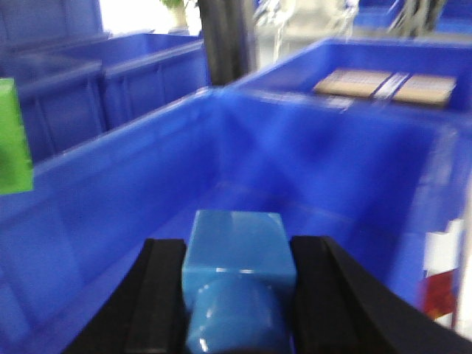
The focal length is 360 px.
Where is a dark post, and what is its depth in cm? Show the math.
Location: (226, 40)
Edges: (204, 43), (254, 40)
Size in the image = √((254 − 204)² + (43 − 40)²) = 50 px
Real size ≈ 11.0 cm
Depth = focal length × real size / size in the image = 360 × 11.0 / 50 = 79.2 cm
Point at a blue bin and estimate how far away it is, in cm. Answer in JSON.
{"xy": [331, 162], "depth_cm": 49.5}
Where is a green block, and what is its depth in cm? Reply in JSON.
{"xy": [12, 140], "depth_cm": 21.5}
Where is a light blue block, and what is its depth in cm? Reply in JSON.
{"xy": [240, 230], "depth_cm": 10.9}
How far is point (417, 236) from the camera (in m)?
0.26
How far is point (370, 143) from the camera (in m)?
0.45
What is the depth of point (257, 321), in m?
0.08
